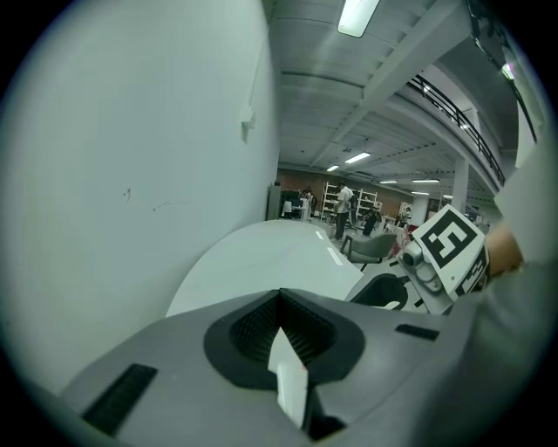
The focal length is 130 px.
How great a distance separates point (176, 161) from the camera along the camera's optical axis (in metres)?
0.24

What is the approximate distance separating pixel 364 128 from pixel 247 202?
3126mm

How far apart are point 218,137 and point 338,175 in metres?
5.10

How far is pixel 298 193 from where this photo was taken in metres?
4.36

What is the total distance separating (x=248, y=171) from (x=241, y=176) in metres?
0.13

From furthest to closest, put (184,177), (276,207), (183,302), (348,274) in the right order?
(276,207)
(348,274)
(184,177)
(183,302)

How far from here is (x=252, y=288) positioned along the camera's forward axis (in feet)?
0.98

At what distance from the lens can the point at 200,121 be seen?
276 millimetres

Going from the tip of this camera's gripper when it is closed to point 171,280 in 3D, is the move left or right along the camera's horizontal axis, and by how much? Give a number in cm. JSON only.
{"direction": "left", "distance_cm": 27.2}

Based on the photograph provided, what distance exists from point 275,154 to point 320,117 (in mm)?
1477

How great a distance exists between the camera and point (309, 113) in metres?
2.07

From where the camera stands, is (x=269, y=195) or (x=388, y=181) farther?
(x=388, y=181)

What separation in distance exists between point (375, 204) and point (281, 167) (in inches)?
154.23

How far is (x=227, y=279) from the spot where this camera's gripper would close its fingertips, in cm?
26.0

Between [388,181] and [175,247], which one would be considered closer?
[175,247]

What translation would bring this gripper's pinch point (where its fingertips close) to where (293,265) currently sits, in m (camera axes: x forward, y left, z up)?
(0.313, -0.045, -0.080)

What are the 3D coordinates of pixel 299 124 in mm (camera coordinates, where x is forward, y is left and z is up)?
(2555, -503, 2297)

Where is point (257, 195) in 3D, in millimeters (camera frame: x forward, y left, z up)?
(1134, 173, 258)

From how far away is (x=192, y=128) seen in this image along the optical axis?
258mm

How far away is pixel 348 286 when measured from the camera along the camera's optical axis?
13.27 inches

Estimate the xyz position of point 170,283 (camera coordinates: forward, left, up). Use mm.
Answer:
(259, 265, -144)

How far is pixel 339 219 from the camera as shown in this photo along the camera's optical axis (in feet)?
11.69

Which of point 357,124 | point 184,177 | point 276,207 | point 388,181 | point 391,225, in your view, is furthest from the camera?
point 388,181

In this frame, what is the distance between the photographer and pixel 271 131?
125.9cm

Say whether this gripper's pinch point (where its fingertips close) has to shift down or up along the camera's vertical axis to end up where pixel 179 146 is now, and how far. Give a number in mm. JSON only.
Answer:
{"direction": "up", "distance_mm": 237}

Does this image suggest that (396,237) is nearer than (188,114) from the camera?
No

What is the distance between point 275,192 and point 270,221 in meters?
0.77
